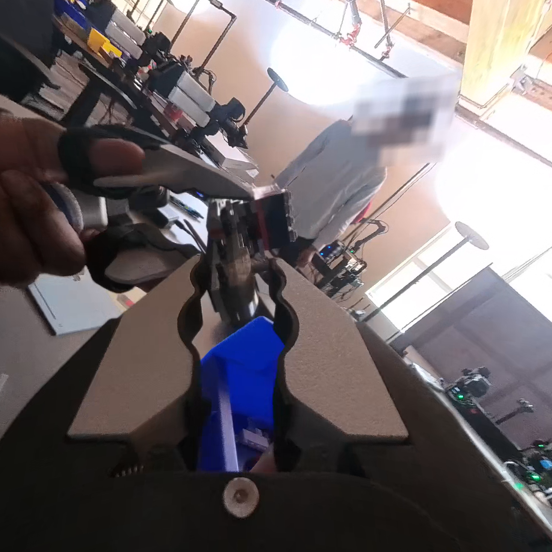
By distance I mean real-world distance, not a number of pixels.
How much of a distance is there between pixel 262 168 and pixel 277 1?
2314mm

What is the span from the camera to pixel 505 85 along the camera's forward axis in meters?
3.284

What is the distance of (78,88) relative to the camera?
11.614 ft

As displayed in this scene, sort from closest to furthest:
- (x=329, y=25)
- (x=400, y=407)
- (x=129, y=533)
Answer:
(x=129, y=533) → (x=400, y=407) → (x=329, y=25)

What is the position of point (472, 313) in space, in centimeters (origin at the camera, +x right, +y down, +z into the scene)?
(188.4, 38.8, 320.6)

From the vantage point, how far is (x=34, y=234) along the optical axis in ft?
0.462

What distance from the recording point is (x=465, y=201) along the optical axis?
3612 mm

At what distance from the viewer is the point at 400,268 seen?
3.831 meters

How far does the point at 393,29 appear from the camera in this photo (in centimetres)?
395.2

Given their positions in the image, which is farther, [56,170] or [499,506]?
[56,170]

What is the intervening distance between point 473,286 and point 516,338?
58.8 cm

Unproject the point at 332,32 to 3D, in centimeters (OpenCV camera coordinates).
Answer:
(68.9, -316.0, 422.8)

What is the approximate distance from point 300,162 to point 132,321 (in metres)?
1.475

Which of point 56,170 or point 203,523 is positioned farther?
point 56,170

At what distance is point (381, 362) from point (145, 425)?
0.062m

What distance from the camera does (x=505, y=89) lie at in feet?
10.894

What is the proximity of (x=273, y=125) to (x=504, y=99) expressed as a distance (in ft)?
8.593

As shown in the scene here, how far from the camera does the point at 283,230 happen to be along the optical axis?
0.554 ft

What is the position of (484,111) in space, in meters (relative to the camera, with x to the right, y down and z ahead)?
(2.074, -1.657, 3.445)

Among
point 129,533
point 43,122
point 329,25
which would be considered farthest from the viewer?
point 329,25

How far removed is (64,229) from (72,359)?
0.109 metres

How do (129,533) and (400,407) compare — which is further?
(400,407)

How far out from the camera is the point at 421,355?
3.316m
